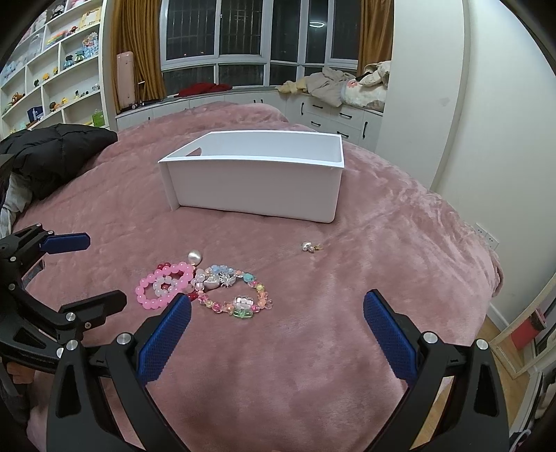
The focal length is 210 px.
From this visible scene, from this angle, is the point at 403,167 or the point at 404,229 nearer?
the point at 404,229

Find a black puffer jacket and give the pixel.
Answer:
(52,150)

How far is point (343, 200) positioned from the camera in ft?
1.20

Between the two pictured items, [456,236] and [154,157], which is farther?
[154,157]

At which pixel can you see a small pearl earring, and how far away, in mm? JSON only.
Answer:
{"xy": [310, 247], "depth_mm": 282}

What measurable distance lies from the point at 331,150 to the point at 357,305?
11.96 inches

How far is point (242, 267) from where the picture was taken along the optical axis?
0.26 meters

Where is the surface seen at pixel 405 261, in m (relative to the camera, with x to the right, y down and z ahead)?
(0.166, 0.039, 0.241)

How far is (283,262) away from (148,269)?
0.592ft

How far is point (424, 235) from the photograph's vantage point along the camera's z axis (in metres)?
0.28

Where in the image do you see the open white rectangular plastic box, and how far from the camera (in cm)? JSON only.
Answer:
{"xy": [257, 195], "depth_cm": 31.3}

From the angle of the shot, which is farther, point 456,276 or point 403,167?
point 403,167

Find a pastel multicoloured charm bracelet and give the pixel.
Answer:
(236, 296)

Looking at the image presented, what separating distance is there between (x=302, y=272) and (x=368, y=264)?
0.278ft

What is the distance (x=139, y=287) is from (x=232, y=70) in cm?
277.9

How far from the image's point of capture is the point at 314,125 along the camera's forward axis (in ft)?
6.00

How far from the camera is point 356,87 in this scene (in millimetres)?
1246

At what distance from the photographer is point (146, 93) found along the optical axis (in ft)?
4.96

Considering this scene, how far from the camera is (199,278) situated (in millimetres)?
235

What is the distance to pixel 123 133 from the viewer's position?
0.91 metres

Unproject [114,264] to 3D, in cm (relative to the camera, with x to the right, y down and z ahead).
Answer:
(-23.7, 4.7, 24.0)
